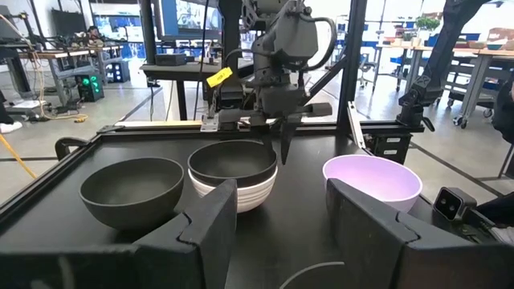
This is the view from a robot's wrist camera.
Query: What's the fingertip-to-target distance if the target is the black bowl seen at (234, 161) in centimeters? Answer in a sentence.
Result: The fingertips are 41.2 centimetres from the black bowl seen at (234, 161).
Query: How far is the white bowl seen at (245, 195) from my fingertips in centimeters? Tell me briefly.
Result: Looks like 28.9 centimetres.
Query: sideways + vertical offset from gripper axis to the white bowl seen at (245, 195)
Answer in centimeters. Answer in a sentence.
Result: The alignment correction needed for the white bowl seen at (245, 195) in the gripper's own frame is 3.2 centimetres left and 14.7 centimetres down.
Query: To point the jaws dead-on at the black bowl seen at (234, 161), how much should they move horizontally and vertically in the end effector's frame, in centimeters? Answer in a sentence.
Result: To center the black bowl seen at (234, 161) on the tool axis, the gripper moves 6.1 centimetres left and 14.8 centimetres down.
